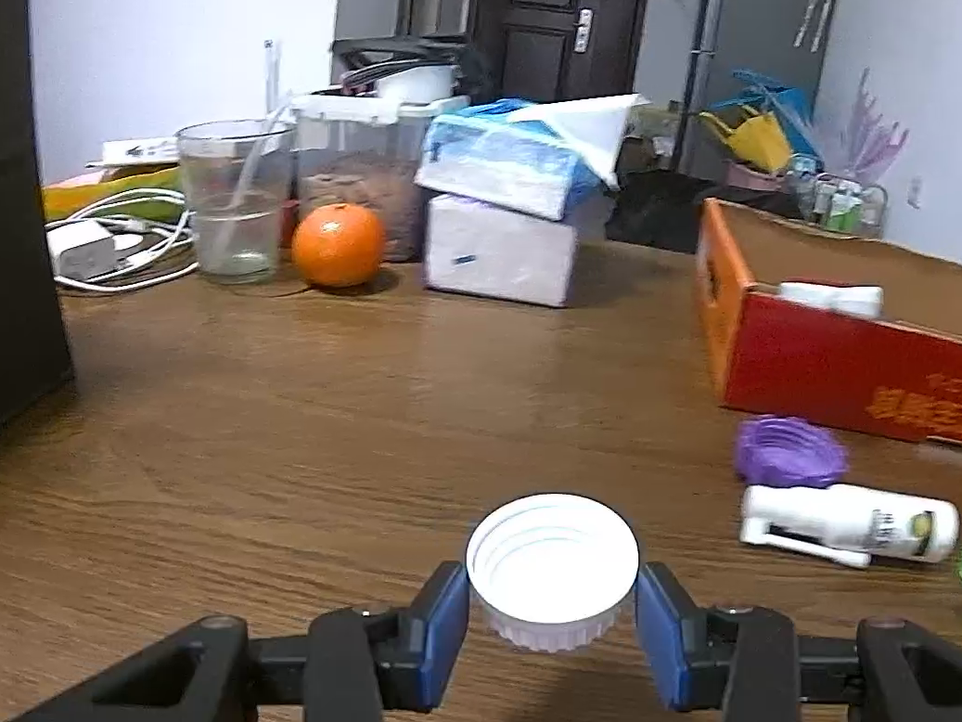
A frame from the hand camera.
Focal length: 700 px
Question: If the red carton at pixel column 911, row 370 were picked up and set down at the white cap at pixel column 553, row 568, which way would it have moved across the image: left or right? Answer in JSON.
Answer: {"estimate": "left"}

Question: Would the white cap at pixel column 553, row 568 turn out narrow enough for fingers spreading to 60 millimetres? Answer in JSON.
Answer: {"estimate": true}

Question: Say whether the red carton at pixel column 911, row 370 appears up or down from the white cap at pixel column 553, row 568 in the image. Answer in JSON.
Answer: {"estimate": "up"}

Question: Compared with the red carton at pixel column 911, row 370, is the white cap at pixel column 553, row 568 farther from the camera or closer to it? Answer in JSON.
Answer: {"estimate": "closer"}

